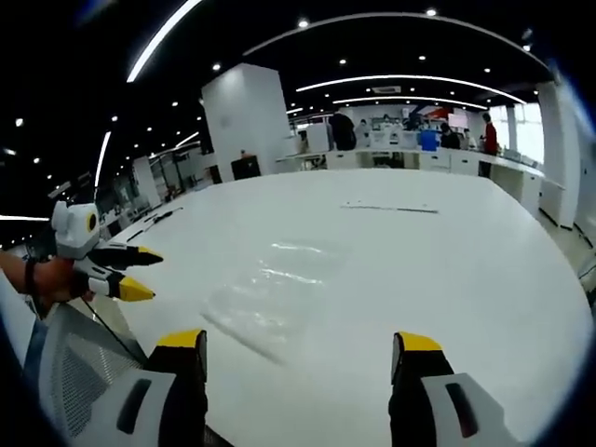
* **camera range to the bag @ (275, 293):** 29.5 cm
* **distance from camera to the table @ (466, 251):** 27.7 cm
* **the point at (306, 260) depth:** 36.2 cm
